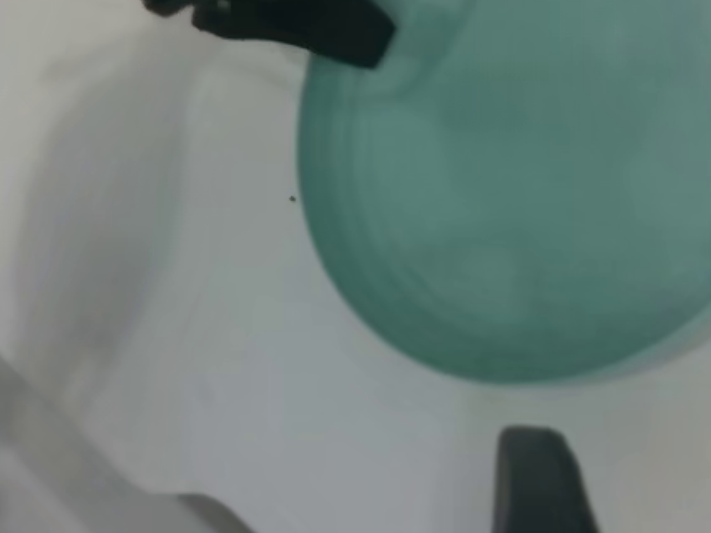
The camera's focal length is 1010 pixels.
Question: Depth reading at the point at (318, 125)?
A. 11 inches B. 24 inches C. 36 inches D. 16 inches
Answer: D

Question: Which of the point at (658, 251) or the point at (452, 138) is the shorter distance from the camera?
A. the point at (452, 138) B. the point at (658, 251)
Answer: B

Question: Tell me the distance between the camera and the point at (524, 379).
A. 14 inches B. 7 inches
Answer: A

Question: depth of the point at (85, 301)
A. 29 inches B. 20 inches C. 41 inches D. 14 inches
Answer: B

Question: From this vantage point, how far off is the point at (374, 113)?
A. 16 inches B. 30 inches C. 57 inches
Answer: A

